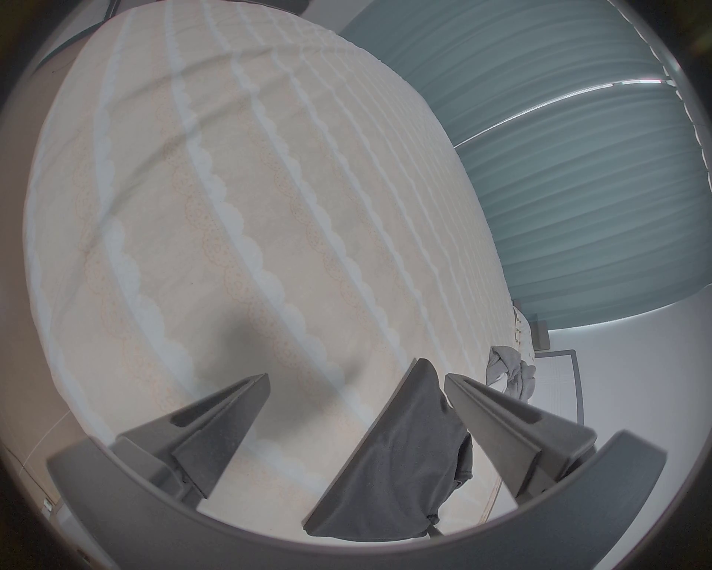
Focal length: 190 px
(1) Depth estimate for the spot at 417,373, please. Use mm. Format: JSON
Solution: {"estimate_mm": 201}
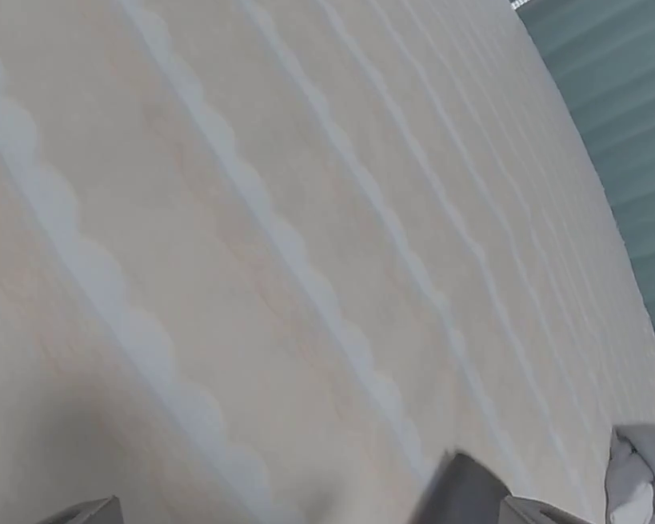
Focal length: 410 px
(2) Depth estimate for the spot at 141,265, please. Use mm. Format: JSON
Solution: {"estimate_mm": 130}
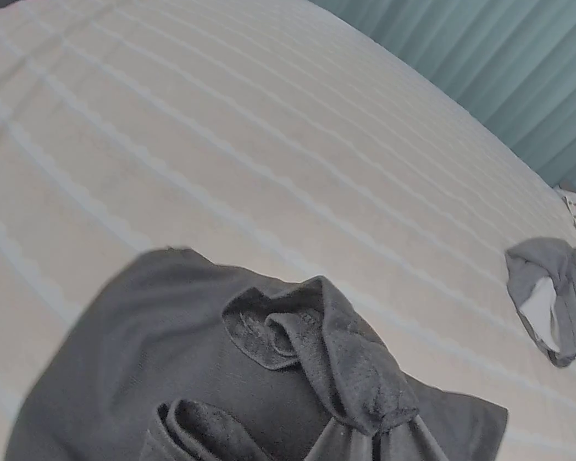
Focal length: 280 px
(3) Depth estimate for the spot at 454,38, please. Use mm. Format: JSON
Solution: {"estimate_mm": 1067}
